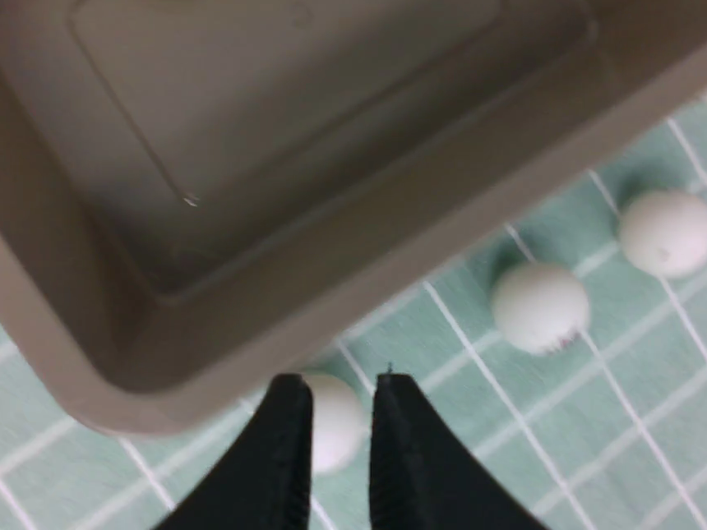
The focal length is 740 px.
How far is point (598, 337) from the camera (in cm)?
34.2
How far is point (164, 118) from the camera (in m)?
0.314
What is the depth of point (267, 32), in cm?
32.3
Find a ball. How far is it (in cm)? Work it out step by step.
Location: (539, 305)
Edges: (496, 322), (585, 292)
Apparent size = sqrt((585 - 496)**2 + (322 - 292)**2) = 94 px
Actual size ~ 3.8 cm
Depth = focal length * actual size / apparent size = 740 * 3.8 / 94 = 29.9 cm
